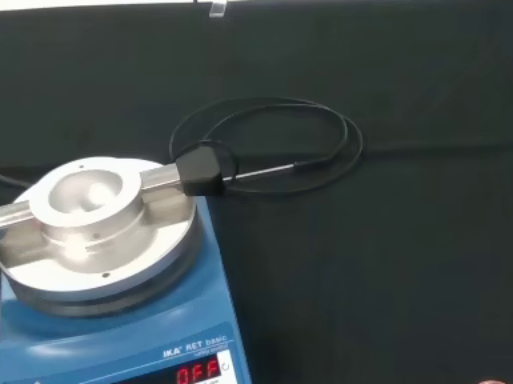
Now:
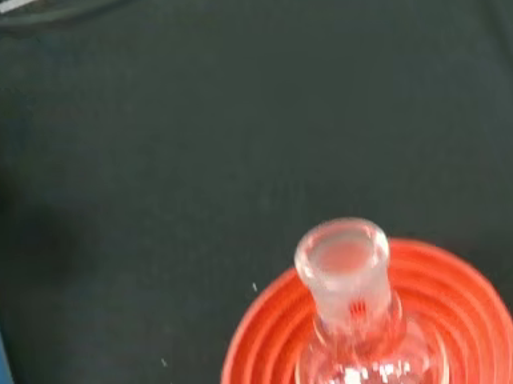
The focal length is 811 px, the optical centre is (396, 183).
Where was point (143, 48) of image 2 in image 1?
[328, 228]
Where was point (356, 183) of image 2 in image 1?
[465, 349]
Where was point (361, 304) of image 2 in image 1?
out of view
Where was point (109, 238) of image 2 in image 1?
[311, 354]
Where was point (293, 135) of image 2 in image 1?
[426, 309]
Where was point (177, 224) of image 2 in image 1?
[353, 353]
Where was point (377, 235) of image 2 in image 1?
out of view
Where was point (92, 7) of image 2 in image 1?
[293, 191]
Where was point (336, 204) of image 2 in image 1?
[452, 360]
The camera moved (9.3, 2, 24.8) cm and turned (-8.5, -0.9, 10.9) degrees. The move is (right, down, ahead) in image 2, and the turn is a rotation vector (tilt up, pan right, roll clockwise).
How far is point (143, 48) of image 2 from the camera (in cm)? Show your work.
Match in image 1: (328, 228)
Lens distortion: small
With the camera's turn undone = (328, 228) rotated by (8.5, 0.9, -10.9) degrees = (339, 119)
Parallax in x = 339 - 143 = 196 px
Pixels from centre = 339 - 396 = -57 px
Depth = (focal length · move right - pixels from centre · move ahead) / parallax = (811 · 9.3 - (-57) · 24.8) / 196 = (7542.3 - (-1413.6)) / 196 = 8955.9 / 196 = 45.7 cm
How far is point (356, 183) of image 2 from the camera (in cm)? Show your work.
Match in image 1: (465, 349)
Lens distortion: small
With the camera's turn undone = (465, 349) rotated by (8.5, 0.9, -10.9) degrees = (495, 210)
Parallax in x = 495 - 356 = 139 px
Pixels from centre = 495 - 396 = 99 px
Depth = (focal length · move right - pixels from centre · move ahead) / parallax = (811 · 9.3 - 99 · 24.8) / 139 = (7542.3 - 2455.2) / 139 = 5087.1 / 139 = 36.6 cm
